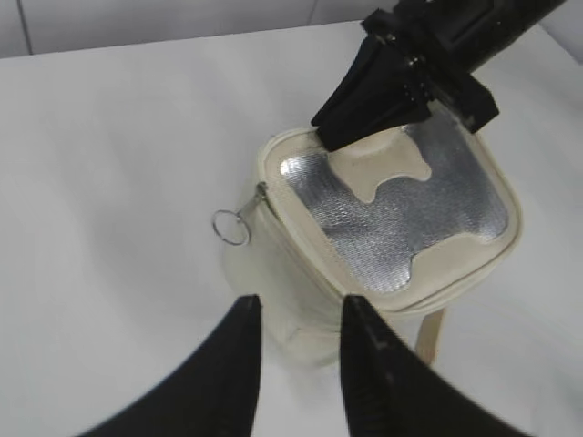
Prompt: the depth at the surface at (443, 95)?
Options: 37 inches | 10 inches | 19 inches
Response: 10 inches

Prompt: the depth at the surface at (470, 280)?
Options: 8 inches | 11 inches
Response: 11 inches

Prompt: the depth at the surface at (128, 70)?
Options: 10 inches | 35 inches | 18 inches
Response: 18 inches

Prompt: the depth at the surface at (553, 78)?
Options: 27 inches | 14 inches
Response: 27 inches

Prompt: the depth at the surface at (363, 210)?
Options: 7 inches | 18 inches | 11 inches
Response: 11 inches

